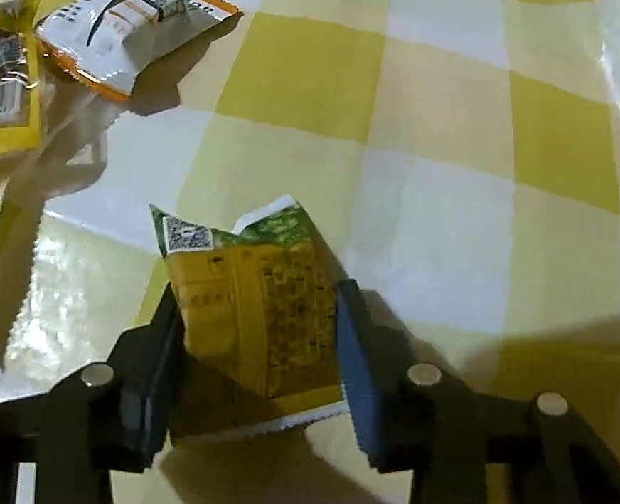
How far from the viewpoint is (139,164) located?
14.0 cm

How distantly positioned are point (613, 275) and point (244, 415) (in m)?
0.136

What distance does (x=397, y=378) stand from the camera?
0.270 ft

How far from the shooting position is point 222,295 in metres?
0.103

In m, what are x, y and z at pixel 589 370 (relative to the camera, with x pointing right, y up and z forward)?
(0.097, -0.044, 0.127)

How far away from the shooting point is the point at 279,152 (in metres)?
0.144

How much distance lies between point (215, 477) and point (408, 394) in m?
0.068

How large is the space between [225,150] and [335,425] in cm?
9.4

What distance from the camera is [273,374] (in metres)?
0.108

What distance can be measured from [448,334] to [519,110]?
0.093m

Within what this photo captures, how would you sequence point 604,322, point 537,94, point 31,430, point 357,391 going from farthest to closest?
point 537,94 → point 604,322 → point 357,391 → point 31,430

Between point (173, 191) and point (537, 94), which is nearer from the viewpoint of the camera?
point (173, 191)

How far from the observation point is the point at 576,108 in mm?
157

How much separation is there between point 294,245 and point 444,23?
0.125 m

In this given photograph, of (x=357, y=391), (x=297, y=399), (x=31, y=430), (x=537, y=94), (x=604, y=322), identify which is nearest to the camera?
(x=31, y=430)

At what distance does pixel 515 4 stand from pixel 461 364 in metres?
0.168

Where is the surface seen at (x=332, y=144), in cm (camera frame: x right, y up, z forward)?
(0.8, 3.6, 14.6)

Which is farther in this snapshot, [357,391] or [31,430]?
[357,391]

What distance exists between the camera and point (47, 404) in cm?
6.5

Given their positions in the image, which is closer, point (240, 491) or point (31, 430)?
point (31, 430)

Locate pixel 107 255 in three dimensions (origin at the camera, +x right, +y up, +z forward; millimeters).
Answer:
(-64, -2, 130)

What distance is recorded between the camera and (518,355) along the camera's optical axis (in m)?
0.128

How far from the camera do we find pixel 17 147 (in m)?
0.114
